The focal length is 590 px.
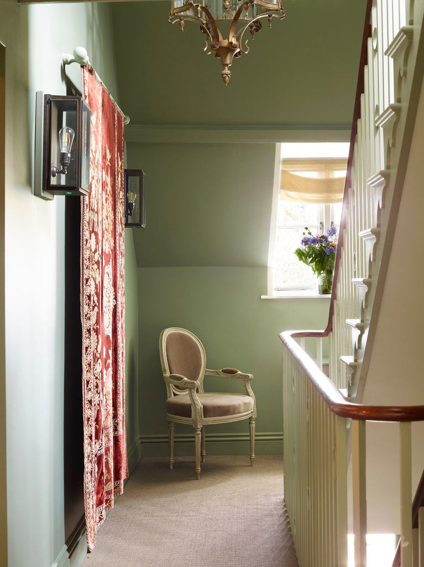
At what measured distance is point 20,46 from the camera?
2.18 m

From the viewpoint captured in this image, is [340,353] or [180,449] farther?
[180,449]

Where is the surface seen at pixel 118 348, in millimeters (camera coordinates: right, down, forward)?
(-551, 381, 3463)

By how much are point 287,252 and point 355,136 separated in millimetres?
2772

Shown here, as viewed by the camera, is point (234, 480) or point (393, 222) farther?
point (234, 480)

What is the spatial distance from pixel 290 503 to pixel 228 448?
5.97 ft

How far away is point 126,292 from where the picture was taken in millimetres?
4613

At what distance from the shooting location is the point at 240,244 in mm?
5078

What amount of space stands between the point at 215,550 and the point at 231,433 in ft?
6.45

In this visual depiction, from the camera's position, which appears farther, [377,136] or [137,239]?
[137,239]

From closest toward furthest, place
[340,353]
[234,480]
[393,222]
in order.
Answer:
[393,222], [340,353], [234,480]

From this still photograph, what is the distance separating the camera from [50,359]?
2.61 meters

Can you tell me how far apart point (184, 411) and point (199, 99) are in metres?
2.34

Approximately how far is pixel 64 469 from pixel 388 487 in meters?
1.67

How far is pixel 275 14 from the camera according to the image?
87.5 inches

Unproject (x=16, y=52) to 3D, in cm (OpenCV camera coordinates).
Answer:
(-71, -84, 215)

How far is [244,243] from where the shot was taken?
5.07 meters

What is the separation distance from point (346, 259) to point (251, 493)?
1852mm

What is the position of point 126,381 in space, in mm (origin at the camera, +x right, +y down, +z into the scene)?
(-661, 762, 4586)

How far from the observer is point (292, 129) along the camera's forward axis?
4465mm

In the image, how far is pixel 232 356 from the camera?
5188 millimetres

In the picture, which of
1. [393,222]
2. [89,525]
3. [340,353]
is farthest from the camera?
[340,353]

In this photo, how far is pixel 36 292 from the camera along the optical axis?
2395 millimetres
